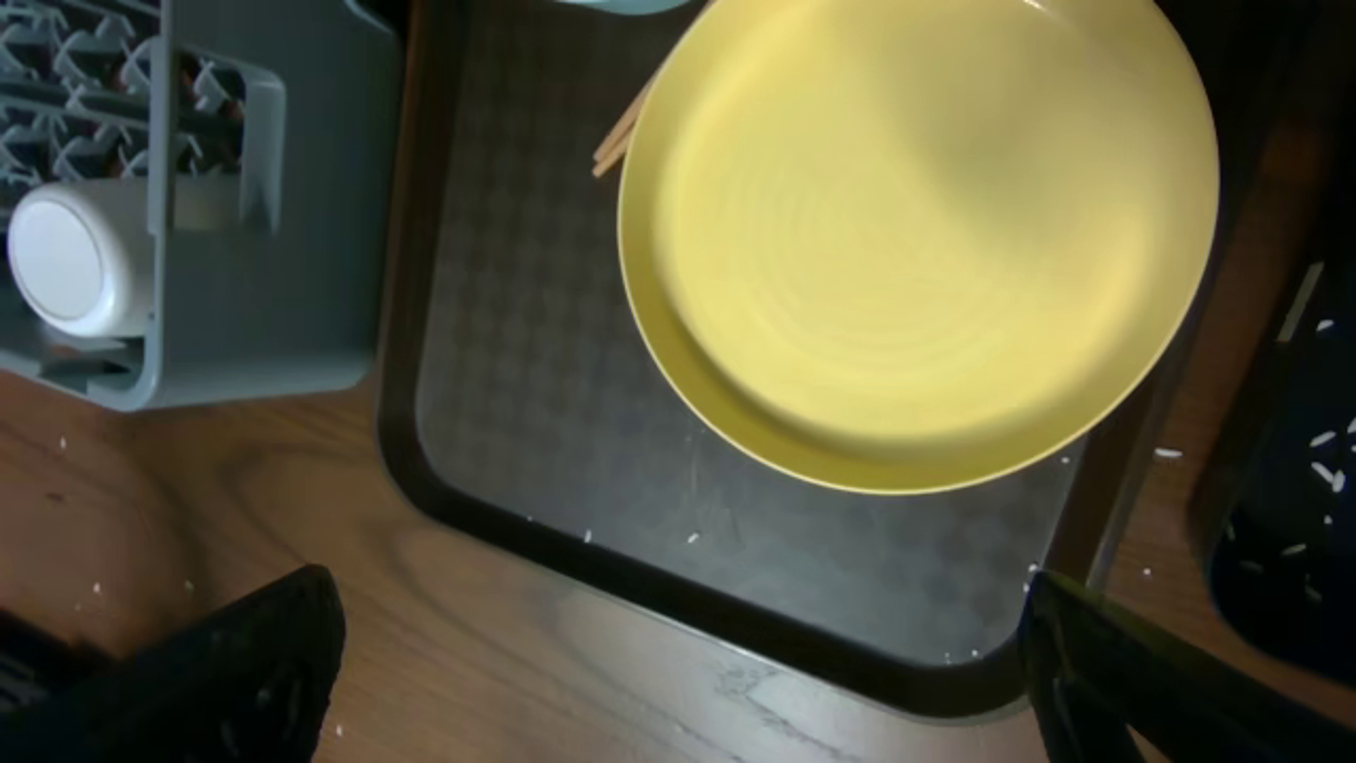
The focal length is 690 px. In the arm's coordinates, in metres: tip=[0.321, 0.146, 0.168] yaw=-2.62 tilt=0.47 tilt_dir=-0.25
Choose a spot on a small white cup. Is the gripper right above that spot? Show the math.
Small white cup: at (77, 259)
Where the gripper would land: (832, 428)
Error right in the image ≈ -0.257 m
Error up in the image ≈ 0.059 m
Image right, in the arm's axes = (cos(yaw), sin(yaw)) = (cos(-2.62), sin(-2.62)) = (-0.867, -0.498)
Image up, in the arm's axes = (-sin(yaw), cos(yaw)) = (0.498, -0.867)
Move = error right × image right + error up × image up = -0.257 × (-0.867, -0.498) + 0.059 × (0.498, -0.867) = (0.252, 0.077) m
Goal = tip + move = (0.321, 0.146) + (0.252, 0.077) = (0.573, 0.223) m
Length of the move = √(0.252² + 0.077²) = 0.264 m
Lined up (within 0.02 m)? 0.264 ≥ 0.02, so no
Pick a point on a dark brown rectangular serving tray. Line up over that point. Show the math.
Dark brown rectangular serving tray: at (530, 382)
Where the gripper would land: (832, 428)
Error right in the image ≈ -0.132 m
Error up in the image ≈ 0.010 m
Image right, in the arm's axes = (cos(yaw), sin(yaw)) = (cos(-2.62), sin(-2.62)) = (-0.867, -0.498)
Image up, in the arm's axes = (-sin(yaw), cos(yaw)) = (0.498, -0.867)
Move = error right × image right + error up × image up = -0.132 × (-0.867, -0.498) + 0.010 × (0.498, -0.867) = (0.119, 0.057) m
Goal = tip + move = (0.321, 0.146) + (0.119, 0.057) = (0.440, 0.203) m
Length of the move = √(0.119² + 0.057²) = 0.132 m
Lined up before the move (within 0.02 m)? 0.132 ≥ 0.02, so no
